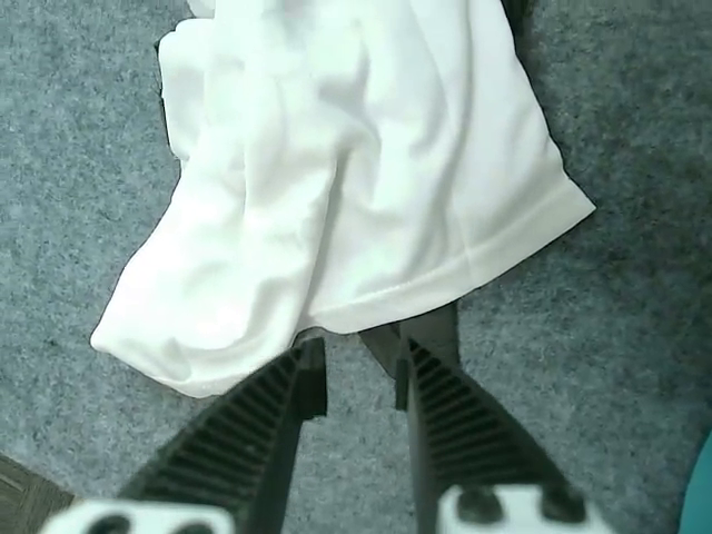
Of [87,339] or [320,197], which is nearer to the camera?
[320,197]

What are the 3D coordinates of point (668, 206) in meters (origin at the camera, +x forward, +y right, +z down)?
(0.229, 0.142, -0.028)

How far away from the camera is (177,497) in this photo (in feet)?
0.261

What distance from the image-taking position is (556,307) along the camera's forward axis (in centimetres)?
23.9

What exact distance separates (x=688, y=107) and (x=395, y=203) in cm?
14.0

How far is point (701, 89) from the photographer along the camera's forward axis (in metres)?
0.224

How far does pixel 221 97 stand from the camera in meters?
0.208

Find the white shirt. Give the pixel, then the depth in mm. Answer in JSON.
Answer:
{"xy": [335, 167], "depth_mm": 206}

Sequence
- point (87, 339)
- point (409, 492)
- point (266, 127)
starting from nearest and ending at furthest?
point (266, 127) < point (409, 492) < point (87, 339)

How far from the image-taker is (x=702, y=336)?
0.229 meters

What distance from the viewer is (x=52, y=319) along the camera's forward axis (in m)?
0.287

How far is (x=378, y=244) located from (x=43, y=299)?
7.90 inches

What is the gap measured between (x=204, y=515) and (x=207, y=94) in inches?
7.15

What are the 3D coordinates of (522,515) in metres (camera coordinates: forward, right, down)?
(0.072, 0.024, 0.035)

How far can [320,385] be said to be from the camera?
4.72 inches

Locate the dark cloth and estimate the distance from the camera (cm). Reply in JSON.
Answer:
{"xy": [434, 323], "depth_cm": 24.0}

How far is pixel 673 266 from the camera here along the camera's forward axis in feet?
0.754

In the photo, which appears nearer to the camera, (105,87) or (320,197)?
(320,197)

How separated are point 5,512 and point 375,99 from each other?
1285 millimetres
